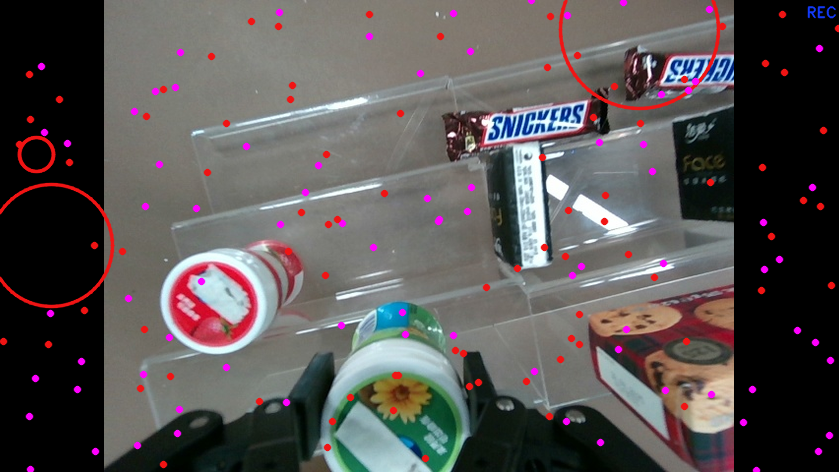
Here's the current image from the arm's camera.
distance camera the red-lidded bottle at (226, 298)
approx. 19.4 cm

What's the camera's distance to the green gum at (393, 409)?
approx. 13.1 cm

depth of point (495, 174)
approx. 24.2 cm

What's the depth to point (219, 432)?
approx. 10.0 cm

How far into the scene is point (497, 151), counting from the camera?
approx. 23.7 cm

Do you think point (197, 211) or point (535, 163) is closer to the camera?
point (535, 163)

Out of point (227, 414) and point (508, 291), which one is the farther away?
point (227, 414)

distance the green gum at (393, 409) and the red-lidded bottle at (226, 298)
approx. 11.5 cm

